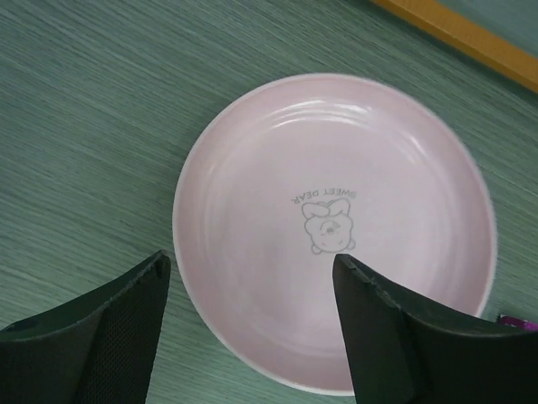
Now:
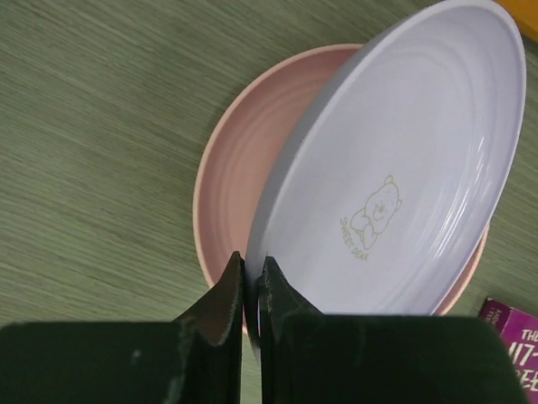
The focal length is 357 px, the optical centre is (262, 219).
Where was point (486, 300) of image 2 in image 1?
[499, 316]
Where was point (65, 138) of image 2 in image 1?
[92, 156]
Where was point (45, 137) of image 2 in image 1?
[74, 155]
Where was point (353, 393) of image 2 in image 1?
on the gripper
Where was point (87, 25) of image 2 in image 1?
[118, 64]
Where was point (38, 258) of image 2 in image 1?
[57, 268]
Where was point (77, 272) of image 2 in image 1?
[93, 283]
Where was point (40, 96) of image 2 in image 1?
[73, 120]
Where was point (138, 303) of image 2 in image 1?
hidden
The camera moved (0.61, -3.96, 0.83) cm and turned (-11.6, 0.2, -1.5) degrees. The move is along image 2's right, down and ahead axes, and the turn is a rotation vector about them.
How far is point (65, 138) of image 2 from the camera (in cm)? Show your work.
Same point in image 1: (92, 156)
Lens distortion: small
With the camera's turn undone = (92, 156) rotated by (11.6, -0.2, 1.5) degrees = (83, 73)
Parallax in y = 73 - 138 = -65 px
Pixels from centre = 73 - 219 = -146 px
Depth = (focal length · move down - pixels from centre · move ahead) / parallax = (357 · (-3.96) - (-146) · 0.83) / (-65) = (-1413.72 - (-121.18)) / (-65) = -1292.54 / (-65) = 19.9 cm
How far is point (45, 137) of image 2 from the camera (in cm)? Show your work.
Same point in image 1: (74, 155)
Lens distortion: small
With the camera's turn undone = (74, 155) rotated by (11.6, -0.2, 1.5) degrees = (64, 71)
Parallax in y = 71 - 137 = -66 px
Pixels from centre = 71 - 219 = -148 px
Depth = (focal length · move down - pixels from centre · move ahead) / parallax = (357 · (-3.96) - (-148) · 0.83) / (-66) = (-1413.72 - (-122.84)) / (-66) = -1290.88 / (-66) = 19.6 cm
